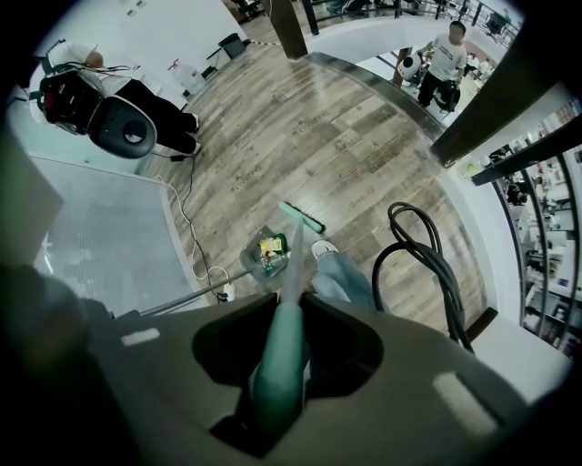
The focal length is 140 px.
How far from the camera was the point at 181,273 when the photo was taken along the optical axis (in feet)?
3.304

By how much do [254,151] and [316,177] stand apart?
0.497 m

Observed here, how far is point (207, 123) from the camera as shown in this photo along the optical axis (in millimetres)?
1083

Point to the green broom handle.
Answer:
[285,331]

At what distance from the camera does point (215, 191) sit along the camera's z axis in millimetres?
995

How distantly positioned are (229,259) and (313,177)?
2.594ft

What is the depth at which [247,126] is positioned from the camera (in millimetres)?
918

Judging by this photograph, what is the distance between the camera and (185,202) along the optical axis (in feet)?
3.694

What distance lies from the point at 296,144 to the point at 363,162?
0.417m

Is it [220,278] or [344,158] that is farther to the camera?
[220,278]

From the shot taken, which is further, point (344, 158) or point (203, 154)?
point (203, 154)

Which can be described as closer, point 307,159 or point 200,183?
point 307,159

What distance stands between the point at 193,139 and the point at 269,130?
2.612 feet

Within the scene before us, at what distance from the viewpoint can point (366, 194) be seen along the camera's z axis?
0.672 meters

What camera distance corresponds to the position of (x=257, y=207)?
0.870m

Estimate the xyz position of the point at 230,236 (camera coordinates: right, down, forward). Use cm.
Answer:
(-43.2, 5.0, 93.7)

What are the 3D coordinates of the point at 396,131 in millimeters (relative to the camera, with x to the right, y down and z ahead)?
(627, -585, 606)

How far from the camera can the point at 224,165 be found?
97.3 centimetres
